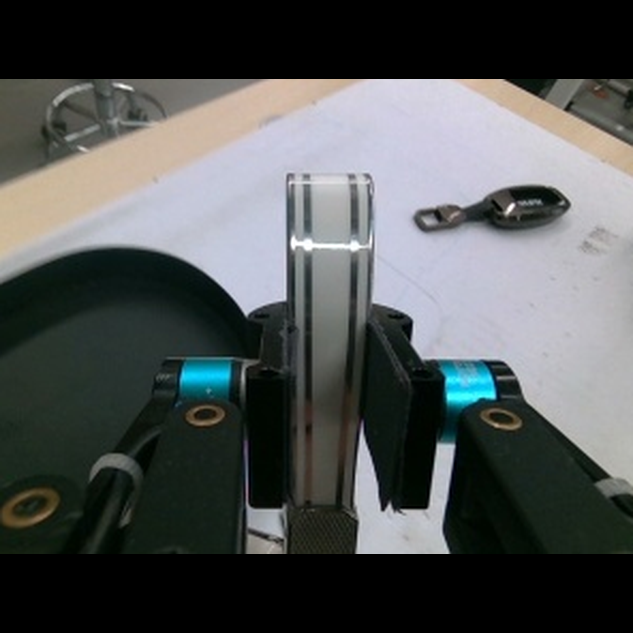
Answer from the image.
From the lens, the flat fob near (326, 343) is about 9.3 cm away.
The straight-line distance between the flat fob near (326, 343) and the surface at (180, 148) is 38.2 cm.
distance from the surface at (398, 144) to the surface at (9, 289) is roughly 36.8 cm
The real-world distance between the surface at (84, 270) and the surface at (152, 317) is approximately 5.0 cm.
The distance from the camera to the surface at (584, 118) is 192.2 cm.
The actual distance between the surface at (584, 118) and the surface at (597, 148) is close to 164.6 cm.
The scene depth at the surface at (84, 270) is 27.0 cm.
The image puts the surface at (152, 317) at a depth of 28.0 cm.
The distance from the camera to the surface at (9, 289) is 24.3 cm.
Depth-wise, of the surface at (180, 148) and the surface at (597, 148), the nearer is the surface at (180, 148).
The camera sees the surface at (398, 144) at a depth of 46.4 cm.
